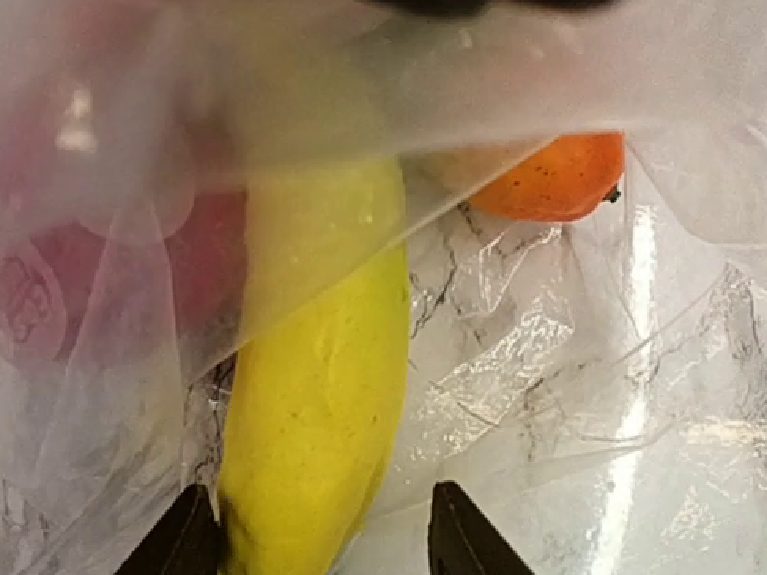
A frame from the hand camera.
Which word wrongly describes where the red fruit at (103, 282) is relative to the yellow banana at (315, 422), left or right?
Right.
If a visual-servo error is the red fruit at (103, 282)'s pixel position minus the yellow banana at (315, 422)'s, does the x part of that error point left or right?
Left.
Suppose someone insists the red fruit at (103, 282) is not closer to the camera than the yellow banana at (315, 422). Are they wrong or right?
Right.
